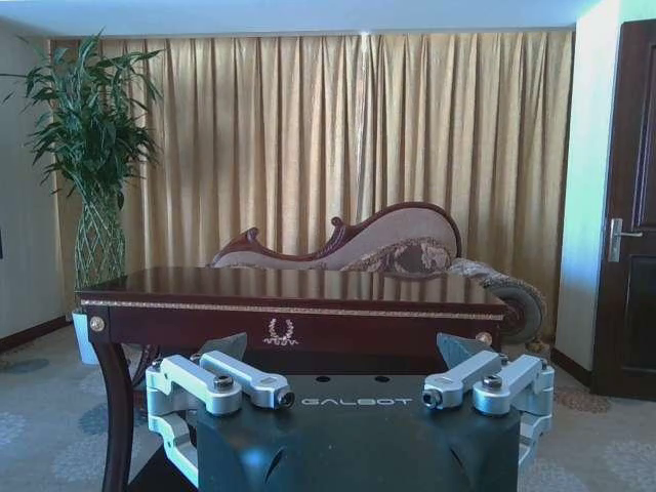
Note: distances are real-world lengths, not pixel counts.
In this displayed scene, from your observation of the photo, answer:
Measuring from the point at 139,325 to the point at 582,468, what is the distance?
1768 mm

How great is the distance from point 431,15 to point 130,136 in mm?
2109

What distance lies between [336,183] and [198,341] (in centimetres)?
218.8

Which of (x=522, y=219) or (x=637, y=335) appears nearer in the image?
(x=637, y=335)

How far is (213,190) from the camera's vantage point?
327.3 cm

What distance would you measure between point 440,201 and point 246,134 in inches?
63.96

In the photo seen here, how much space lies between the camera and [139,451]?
1.711 meters

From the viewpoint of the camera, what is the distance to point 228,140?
321.6cm

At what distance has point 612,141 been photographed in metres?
2.141

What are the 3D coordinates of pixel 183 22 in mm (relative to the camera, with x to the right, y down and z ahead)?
(-946, -1540, 2699)

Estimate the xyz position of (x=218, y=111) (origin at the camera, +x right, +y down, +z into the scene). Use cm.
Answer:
(-83.4, -109.9, 319.3)

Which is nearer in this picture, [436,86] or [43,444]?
[43,444]

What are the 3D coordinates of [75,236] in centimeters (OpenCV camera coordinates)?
(-207.6, -10.3, 333.0)

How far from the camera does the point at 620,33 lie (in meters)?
2.085

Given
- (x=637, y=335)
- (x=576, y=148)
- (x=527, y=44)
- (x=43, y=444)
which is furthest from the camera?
(x=527, y=44)

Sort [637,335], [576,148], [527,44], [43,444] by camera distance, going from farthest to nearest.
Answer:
[527,44] → [576,148] → [637,335] → [43,444]

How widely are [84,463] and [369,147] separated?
8.579ft

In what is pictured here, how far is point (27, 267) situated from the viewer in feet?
10.013

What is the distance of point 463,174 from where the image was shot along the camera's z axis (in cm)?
310.8

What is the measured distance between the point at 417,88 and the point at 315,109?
31.85 inches

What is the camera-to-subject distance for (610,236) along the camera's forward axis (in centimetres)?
217.1

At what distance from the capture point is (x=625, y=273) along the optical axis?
2157mm

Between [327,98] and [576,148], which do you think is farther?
[327,98]
